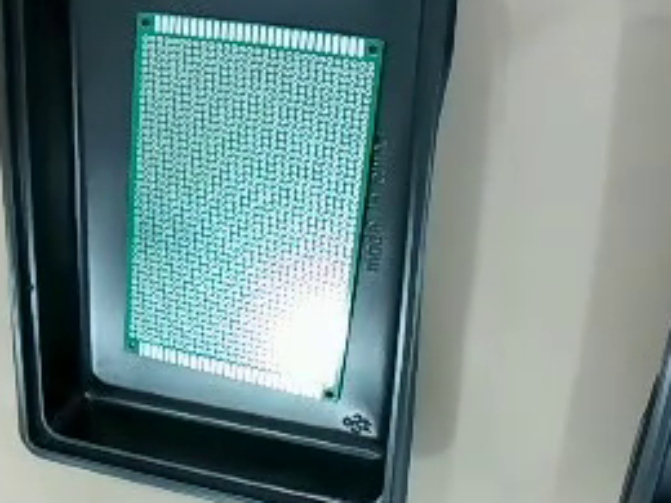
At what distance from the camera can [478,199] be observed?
0.276 m

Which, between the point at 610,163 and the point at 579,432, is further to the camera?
the point at 579,432

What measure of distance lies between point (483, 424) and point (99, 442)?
13.2 centimetres

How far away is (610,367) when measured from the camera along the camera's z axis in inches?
11.03

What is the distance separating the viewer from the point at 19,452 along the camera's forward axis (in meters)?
0.349

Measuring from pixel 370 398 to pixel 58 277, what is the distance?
4.46 inches

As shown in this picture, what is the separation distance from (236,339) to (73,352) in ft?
0.201

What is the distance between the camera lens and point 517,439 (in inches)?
11.61

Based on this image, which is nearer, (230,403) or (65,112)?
(65,112)

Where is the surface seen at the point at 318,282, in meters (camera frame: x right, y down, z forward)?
(-0.005, 0.010, 0.295)

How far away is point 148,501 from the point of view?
33.9 centimetres

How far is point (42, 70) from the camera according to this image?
278mm

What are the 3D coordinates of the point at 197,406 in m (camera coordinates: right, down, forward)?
(-0.049, 0.055, 0.320)

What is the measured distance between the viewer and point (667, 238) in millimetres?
264

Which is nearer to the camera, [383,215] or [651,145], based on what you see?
[651,145]

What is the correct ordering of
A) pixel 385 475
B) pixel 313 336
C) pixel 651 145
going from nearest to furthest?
pixel 651 145 → pixel 385 475 → pixel 313 336

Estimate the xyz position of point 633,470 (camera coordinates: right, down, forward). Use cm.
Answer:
(8.8, 6.3, 25.6)

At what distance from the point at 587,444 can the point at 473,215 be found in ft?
0.277

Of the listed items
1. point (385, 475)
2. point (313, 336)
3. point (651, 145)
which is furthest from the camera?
point (313, 336)

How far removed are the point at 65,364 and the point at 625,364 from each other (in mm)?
191

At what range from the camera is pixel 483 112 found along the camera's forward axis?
26.8cm

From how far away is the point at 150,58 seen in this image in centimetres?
28.6

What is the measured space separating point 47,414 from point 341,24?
16.7cm
